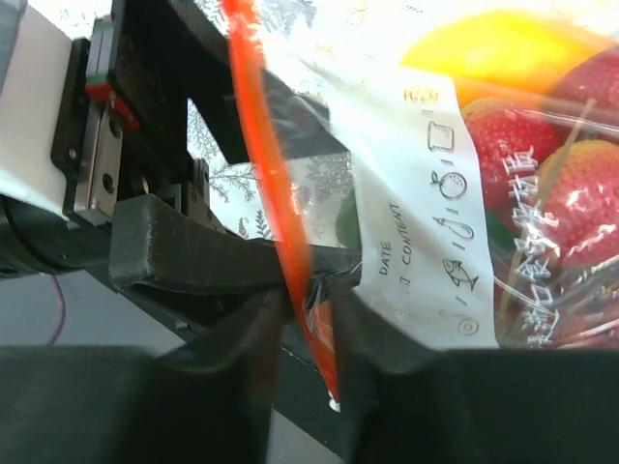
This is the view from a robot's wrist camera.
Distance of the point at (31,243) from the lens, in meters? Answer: 0.135 meters
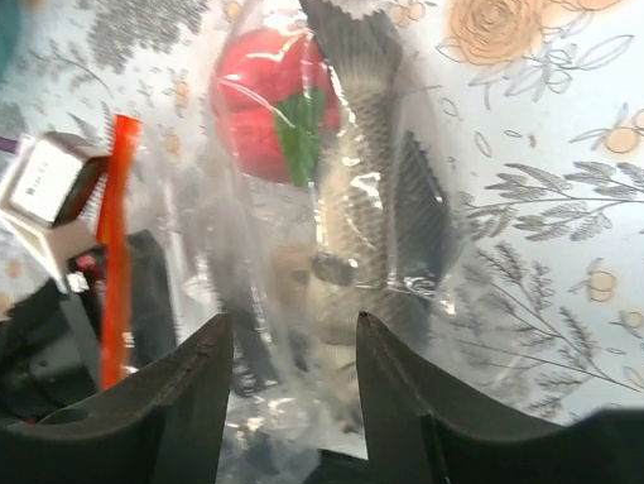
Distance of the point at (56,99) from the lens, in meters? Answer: 0.392 meters
